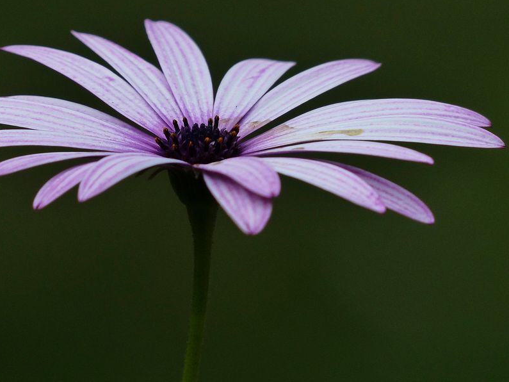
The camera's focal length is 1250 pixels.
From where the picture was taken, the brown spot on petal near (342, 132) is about 13.3 cm away.
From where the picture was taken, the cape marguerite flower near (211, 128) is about 14.6 cm away.
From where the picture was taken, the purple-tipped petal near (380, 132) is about 13.1 cm away.
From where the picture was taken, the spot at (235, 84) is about 15.4 cm away.
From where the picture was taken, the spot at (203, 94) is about 15.3 cm away.
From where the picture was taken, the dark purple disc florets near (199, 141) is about 14.2 cm away.
